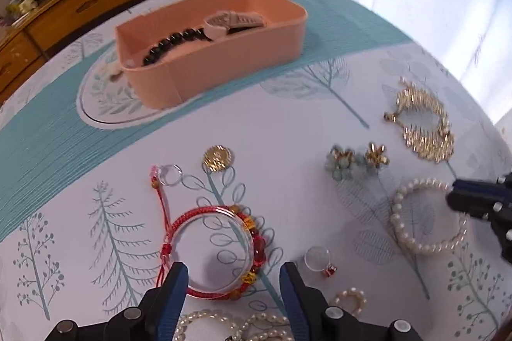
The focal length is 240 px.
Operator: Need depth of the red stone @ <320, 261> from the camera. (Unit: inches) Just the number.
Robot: 5.5
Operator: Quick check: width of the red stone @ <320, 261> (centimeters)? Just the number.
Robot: 1.6
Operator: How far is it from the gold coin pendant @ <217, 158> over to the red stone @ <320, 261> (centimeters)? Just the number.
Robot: 9.9
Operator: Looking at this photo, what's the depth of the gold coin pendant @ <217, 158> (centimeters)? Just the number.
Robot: 16.7
